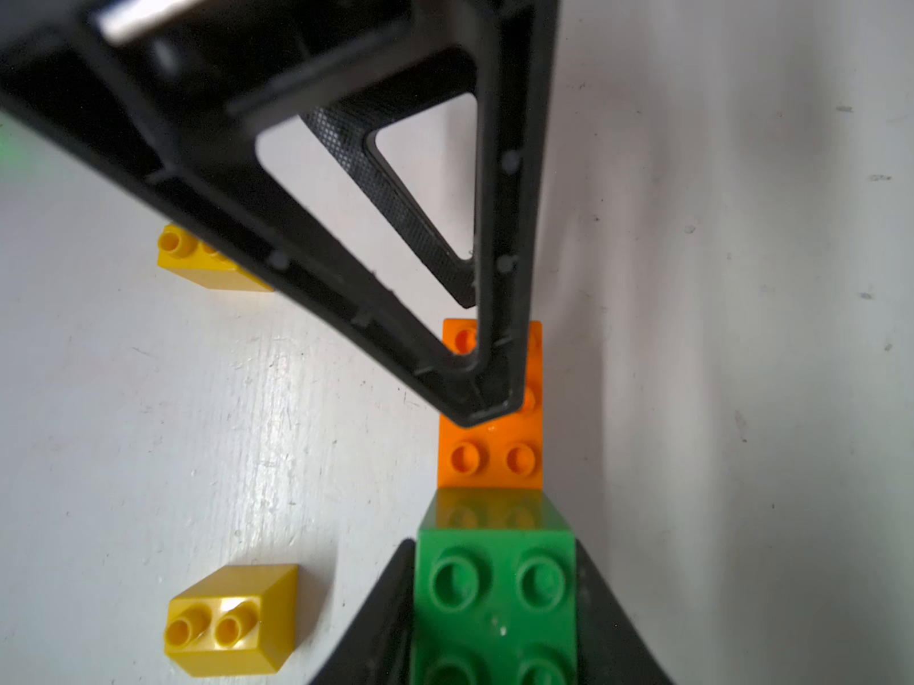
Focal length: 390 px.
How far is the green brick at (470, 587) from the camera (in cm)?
7.6
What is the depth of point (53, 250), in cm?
17.8
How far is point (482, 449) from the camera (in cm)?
11.4
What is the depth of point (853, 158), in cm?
20.3
